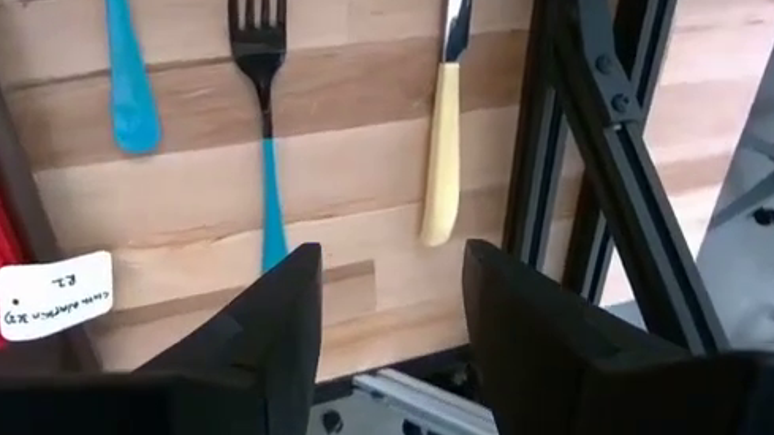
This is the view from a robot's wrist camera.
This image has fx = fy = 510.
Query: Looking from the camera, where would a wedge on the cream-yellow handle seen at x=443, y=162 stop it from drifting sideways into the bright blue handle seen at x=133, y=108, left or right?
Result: left
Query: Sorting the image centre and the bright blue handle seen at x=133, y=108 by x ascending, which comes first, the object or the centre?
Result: the object
